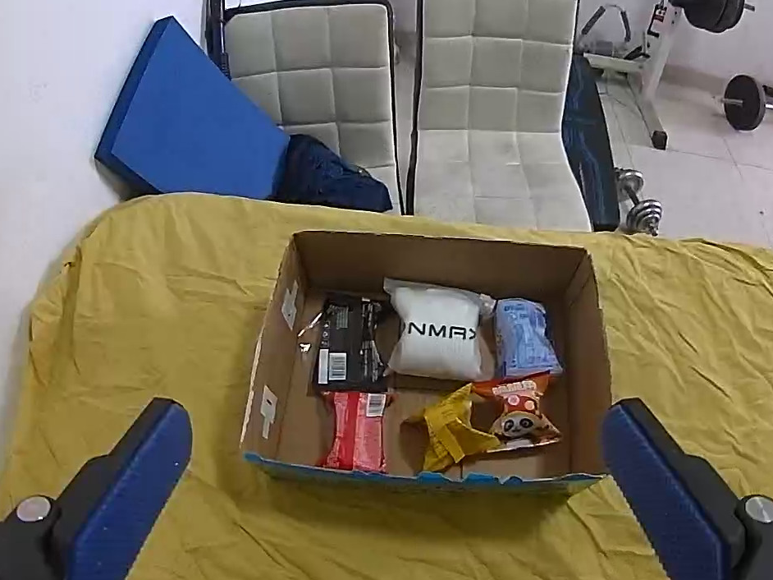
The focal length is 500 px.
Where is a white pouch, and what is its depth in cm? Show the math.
Position in the image: (441, 319)
Endpoints: (432, 377), (443, 287)
Apparent size = sqrt((443 - 432)**2 + (377 - 287)**2) = 91 px
Physical size ~ 10.2 cm
Depth = focal length * physical size / apparent size = 500 * 10.2 / 91 = 56.0 cm
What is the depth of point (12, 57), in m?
0.452
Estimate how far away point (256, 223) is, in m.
0.680
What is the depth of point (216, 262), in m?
0.639
